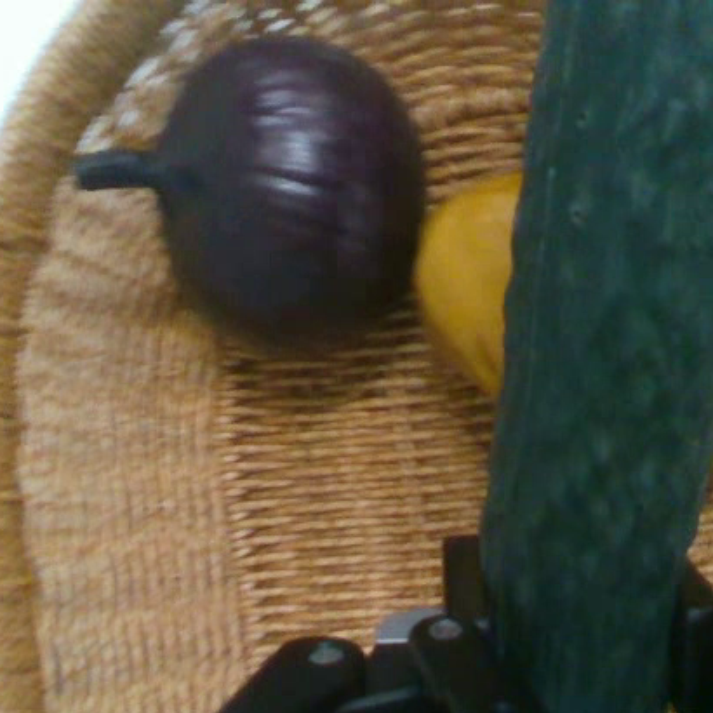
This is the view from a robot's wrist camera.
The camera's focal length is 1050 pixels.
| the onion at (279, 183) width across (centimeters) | 7.1 |
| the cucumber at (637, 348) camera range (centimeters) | 12.8 |
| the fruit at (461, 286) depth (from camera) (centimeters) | 24.2 |
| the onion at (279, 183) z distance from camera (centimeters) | 24.9 |
